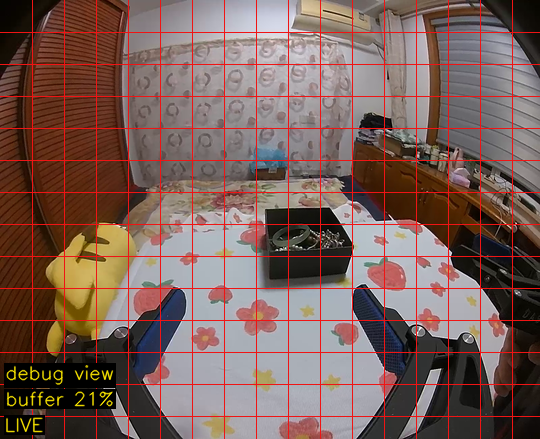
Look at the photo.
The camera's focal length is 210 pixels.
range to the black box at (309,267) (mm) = 307
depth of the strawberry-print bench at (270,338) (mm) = 231
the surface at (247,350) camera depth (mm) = 216
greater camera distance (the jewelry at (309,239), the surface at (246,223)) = surface at (246,223)
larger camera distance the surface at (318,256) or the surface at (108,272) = surface at (108,272)
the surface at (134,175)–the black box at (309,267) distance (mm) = 2296
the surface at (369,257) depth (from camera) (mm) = 354
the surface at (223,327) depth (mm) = 242
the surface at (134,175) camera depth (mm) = 1875
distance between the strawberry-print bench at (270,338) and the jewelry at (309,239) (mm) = 188
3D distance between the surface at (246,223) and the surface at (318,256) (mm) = 684
